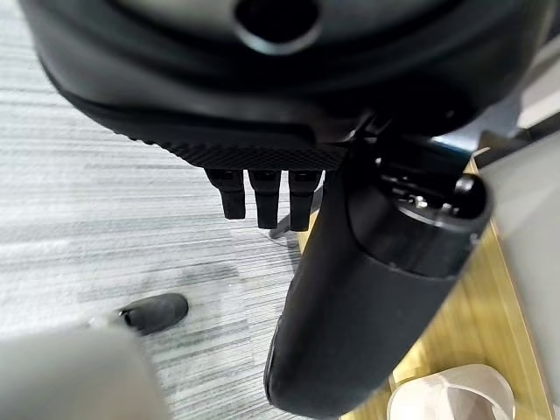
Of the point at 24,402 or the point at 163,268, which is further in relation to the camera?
the point at 163,268

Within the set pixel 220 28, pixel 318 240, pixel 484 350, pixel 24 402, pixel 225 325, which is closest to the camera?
pixel 220 28

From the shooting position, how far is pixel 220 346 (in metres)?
0.53

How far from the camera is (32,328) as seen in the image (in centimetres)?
43.4

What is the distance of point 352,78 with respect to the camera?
46 mm

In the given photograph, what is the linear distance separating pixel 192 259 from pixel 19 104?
432mm

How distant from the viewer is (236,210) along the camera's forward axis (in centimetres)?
17.0

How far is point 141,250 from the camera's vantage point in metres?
0.52

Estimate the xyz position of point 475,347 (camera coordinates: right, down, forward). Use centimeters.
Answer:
(29.0, 20.4, 42.2)

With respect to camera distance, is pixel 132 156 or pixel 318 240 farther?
pixel 132 156

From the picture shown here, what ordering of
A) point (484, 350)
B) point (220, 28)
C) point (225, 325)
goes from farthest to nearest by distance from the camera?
point (225, 325)
point (484, 350)
point (220, 28)

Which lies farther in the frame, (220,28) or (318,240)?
(318,240)

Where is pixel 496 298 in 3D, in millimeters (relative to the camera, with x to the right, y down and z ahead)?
(346, 135, 452)

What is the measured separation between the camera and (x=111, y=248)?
1.643 ft

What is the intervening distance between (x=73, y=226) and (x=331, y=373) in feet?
1.93

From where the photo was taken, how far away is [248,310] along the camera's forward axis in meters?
0.57

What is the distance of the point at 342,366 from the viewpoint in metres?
0.07

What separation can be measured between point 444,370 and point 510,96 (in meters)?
0.46

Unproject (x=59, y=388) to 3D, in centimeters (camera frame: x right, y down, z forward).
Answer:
(-9.4, 6.8, 10.6)

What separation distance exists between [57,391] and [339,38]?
15.4cm

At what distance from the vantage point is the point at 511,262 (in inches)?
17.88

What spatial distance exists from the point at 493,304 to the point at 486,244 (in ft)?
0.33

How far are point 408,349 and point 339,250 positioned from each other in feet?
0.10
